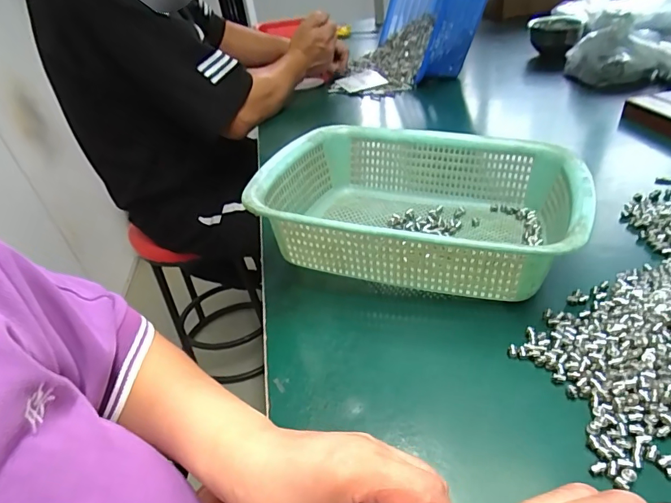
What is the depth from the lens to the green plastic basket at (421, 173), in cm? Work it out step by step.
Opposite edges: (243, 193), (591, 231)
Actual size across the line of sight ≈ 35.1 cm
Apparent size = sqrt((591 - 243)^2 + (231 - 193)^2) = 350 px
Focal length ≈ 440 px
Depth = focal length * actual size / apparent size = 440 * 35.1 / 350 = 44.1 cm
